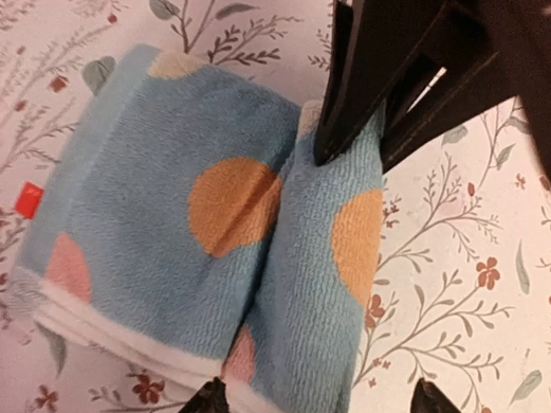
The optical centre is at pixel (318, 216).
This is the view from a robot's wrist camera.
In the camera frame (x right, y up, z forward), what are the coordinates of the small red tag if the origin is placed at the point where the gripper's fingertips meet? Use cm. Answer: [-13.6, 6.2, 3.9]
